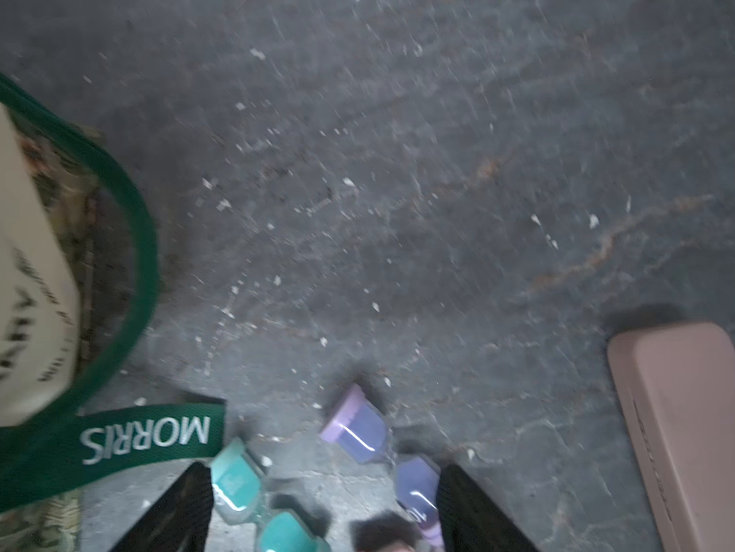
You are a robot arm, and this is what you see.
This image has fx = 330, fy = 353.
Tell me which is farther from the gripper's fingertips, the flat pink case at [696, 443] or the teal hourglass at [266, 520]. -> The flat pink case
Between the purple hourglass at [359, 436] and the green tag at [148, 436], which object is the farther one from the gripper's fingertips? -> The green tag
